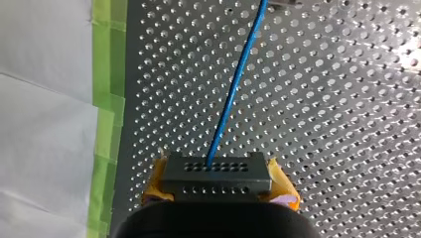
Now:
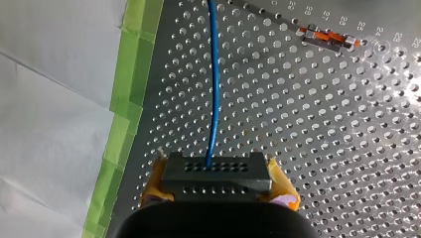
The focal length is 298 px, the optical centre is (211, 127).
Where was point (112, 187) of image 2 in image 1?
[108, 182]
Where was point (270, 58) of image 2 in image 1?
[240, 29]
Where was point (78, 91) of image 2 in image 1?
[60, 91]
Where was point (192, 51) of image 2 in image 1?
[163, 33]
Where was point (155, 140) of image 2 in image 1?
[142, 129]
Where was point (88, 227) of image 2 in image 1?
[91, 225]
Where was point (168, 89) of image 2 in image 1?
[146, 76]
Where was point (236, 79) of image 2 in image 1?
[211, 56]
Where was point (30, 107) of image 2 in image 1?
[15, 115]
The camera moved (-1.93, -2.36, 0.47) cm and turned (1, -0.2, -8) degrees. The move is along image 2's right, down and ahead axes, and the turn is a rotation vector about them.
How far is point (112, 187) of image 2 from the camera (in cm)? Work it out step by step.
In image 1: (108, 182)
Lens distortion: small
With the camera's turn undone = (108, 182) rotated by (-1, 0.2, 8) degrees = (102, 172)
Disparity in y = 172 - 187 = -15 px
Pixels from centre = 172 - 127 = 45 px
Depth = (focal length * move down - pixels from centre * move ahead) / disparity = (298 * (-2.36) - 45 * 0.47) / (-15) = (-703.28 - 21.15) / (-15) = -724.43 / (-15) = 48.3 cm
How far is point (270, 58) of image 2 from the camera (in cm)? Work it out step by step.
In image 1: (240, 29)
Lens distortion: small
With the camera's turn undone = (240, 29) rotated by (-1, 0.2, 8) degrees = (254, 40)
Disparity in y = 40 - 58 = -18 px
Pixels from centre = 40 - 127 = -87 px
Depth = (focal length * move down - pixels from centre * move ahead) / disparity = (298 * (-2.36) - (-87) * 0.47) / (-18) = (-703.28 - (-40.89)) / (-18) = -662.39 / (-18) = 36.8 cm
